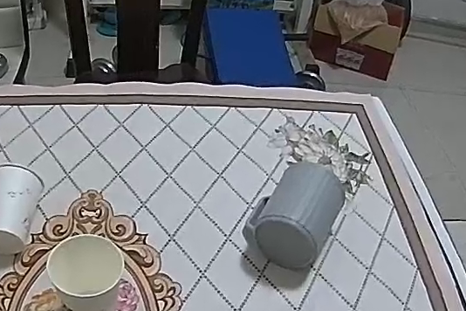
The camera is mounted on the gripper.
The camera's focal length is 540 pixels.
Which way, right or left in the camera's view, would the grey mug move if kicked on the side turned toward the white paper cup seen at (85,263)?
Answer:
Right.
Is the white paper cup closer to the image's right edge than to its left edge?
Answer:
No.
